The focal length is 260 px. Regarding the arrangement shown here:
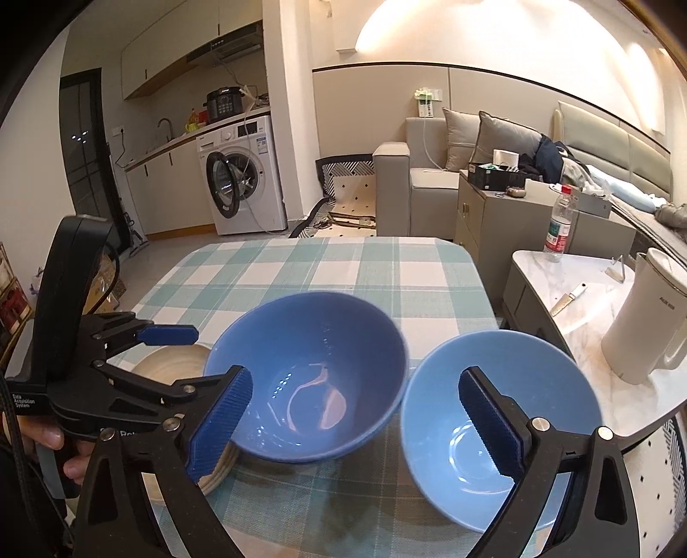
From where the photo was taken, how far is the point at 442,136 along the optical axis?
4.977 ft

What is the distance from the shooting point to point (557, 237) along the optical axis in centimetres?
56.0

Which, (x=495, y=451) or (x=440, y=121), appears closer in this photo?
(x=495, y=451)

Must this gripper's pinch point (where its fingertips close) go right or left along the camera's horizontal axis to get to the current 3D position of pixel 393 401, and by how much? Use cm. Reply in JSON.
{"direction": "right", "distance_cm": 2.3}

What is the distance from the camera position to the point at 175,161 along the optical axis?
5.112 ft

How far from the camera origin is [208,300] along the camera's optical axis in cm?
42.5

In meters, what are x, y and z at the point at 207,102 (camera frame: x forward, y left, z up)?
(1.272, 1.068, 1.398)

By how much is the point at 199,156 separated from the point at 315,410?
1.961 metres

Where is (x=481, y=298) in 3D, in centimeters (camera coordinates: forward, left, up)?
(37.3, -19.4, -0.2)

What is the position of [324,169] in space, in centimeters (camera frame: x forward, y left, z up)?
(195.3, 25.4, 103.4)

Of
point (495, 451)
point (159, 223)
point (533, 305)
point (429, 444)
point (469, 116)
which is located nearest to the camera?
point (495, 451)

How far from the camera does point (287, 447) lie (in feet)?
0.626

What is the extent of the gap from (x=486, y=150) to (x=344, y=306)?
1.492m

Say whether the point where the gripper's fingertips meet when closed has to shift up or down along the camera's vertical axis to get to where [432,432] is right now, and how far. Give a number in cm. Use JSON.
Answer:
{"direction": "down", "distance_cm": 7.1}

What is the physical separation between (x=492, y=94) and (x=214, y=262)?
6.999 feet

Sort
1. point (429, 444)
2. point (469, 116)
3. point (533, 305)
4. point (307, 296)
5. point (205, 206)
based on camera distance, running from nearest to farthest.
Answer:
point (429, 444) → point (307, 296) → point (533, 305) → point (469, 116) → point (205, 206)

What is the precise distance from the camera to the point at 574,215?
2.002ft

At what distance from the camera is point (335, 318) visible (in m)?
0.258

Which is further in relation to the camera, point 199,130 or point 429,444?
point 199,130

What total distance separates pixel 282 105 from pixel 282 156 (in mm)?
349

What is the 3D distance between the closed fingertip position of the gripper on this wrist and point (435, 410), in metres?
0.103

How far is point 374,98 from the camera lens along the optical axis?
5.106 ft

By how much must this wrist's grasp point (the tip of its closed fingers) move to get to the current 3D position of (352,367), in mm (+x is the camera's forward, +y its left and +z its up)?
(125, 4, -33)

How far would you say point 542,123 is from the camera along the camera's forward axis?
133.9cm

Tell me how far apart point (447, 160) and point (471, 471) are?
72.72 inches

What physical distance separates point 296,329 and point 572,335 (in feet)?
1.687

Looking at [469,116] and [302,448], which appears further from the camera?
[469,116]
